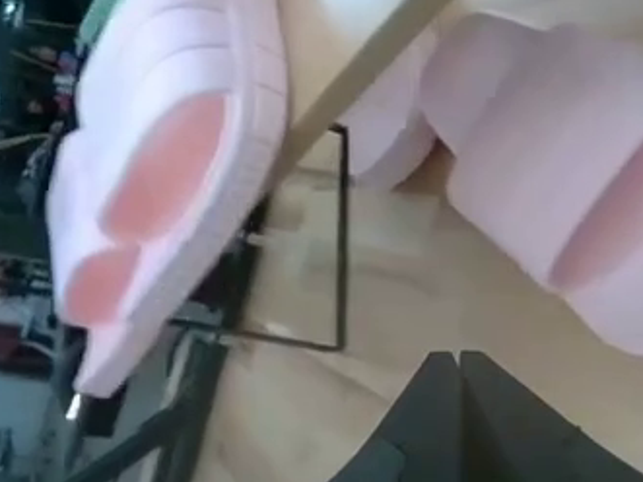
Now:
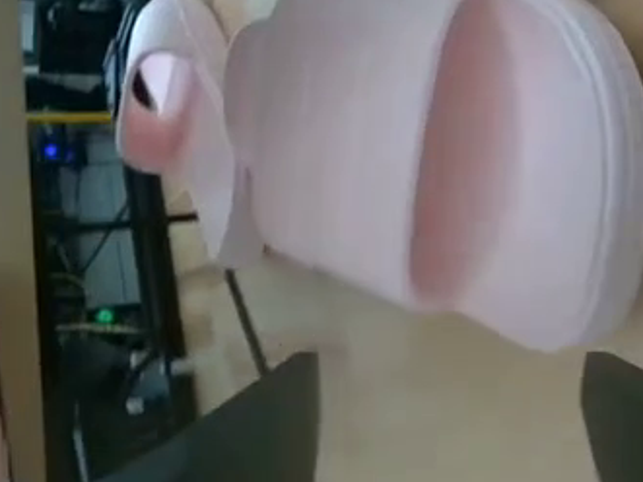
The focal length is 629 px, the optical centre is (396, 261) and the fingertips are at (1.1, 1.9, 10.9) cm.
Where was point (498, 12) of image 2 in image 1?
out of view
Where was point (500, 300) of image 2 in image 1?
[602, 305]
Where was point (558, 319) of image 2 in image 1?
out of view
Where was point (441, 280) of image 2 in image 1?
[569, 274]
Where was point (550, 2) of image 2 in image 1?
out of view
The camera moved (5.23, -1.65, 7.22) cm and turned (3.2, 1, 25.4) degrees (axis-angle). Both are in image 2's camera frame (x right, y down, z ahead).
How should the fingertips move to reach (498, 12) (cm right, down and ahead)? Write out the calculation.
Same point in image 1: out of view, so can't triangulate
Estimated depth: about 16.9 cm
Right of the camera = (x - centre x) * depth / focal length = (498 - 396) * 16.9 / 629 = 2.7 cm
Down from the camera = (y - centre y) * depth / focal length = (12 - 261) * 16.9 / 629 = -6.7 cm
From the fingertips = (right, down, depth) - fingertips = (2.7, -6.7, 16.9) - (1.1, 1.9, 10.9) = (1.6, -8.6, 6.0) cm
Between the fingers? no
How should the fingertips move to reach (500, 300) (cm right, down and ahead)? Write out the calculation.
Same point in image 1: (602, 305)
Lens distortion: small
Corrected for the turn = (602, 305) rotated by (-3.2, -1, -25.4) degrees = (597, 249)
Parallax in x = 597 - 500 = 97 px
Pixels from centre = 597 - 396 = 201 px
Depth = (focal length * move right - pixels from centre * move ahead) / parallax = (629 * 5.23 - 201 * 7.22) / 97 = (3289.67 - 1451.22) / 97 = 1838.45 / 97 = 19.0 cm
Right of the camera = (x - centre x) * depth / focal length = (500 - 396) * 19.0 / 629 = 3.1 cm
Down from the camera = (y - centre y) * depth / focal length = (300 - 261) * 19.0 / 629 = 1.2 cm
From the fingertips = (right, down, depth) - fingertips = (3.1, 1.2, 19.0) - (1.1, 1.9, 10.9) = (2.0, -0.7, 8.1) cm
Between the fingers? no
